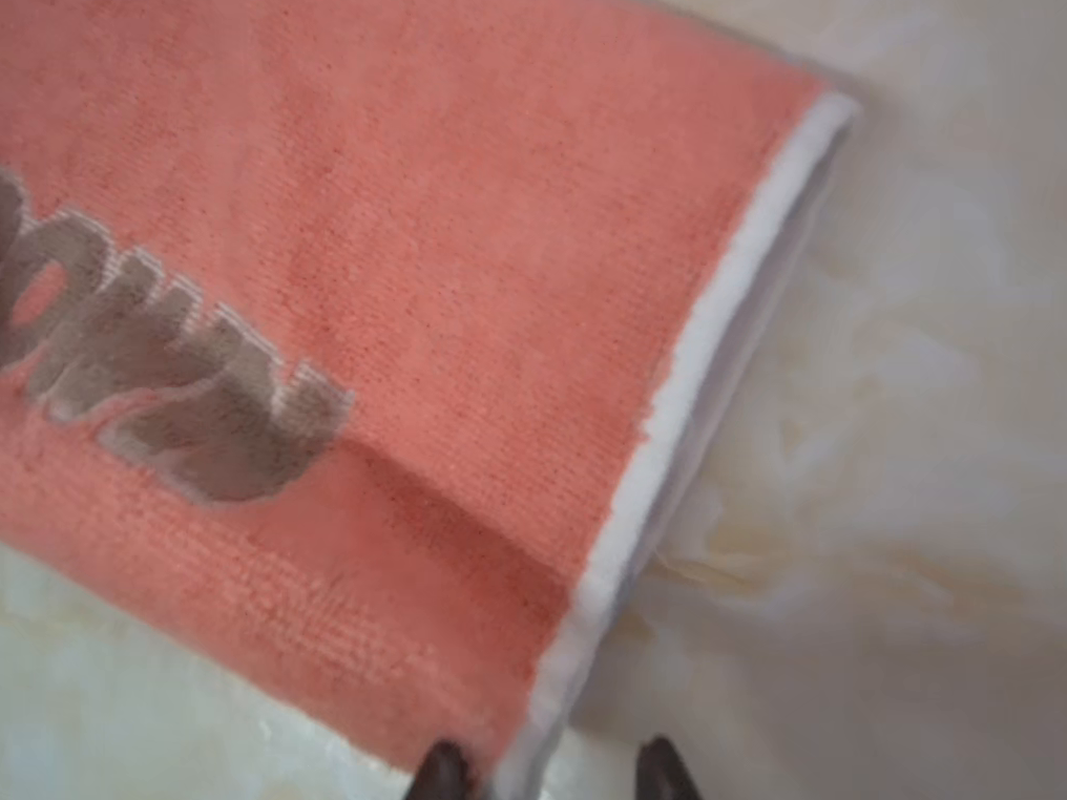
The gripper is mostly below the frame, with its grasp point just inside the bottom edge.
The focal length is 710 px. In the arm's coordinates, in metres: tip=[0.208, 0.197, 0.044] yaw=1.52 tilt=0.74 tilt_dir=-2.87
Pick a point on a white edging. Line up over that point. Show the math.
White edging: at (609, 565)
Spot straight below the gripper: (544, 772)
Offset right in the picture: about 0.007 m
Offset up in the picture: about 0.025 m
Picture right, in the arm's axes = (cos(yaw), sin(yaw)) = (cos(1.52), sin(1.52)) = (0.051, 0.999)
Picture up, in the arm's axes = (-sin(yaw), cos(yaw)) = (-0.999, 0.051)
Move = offset right * picture right + offset up * picture up = 0.007 * (0.051, 0.999) + 0.025 * (-0.999, 0.051) = (-0.025, 0.008) m
New position = tip + move = (0.208, 0.197) + (-0.025, 0.008) = (0.183, 0.205) m
Length of the move = sqrt((-0.025)^2 + 0.008^2) = 0.026 m
Lined up to begin with (within 0.02 m)? 0.026 >= 0.02, so no
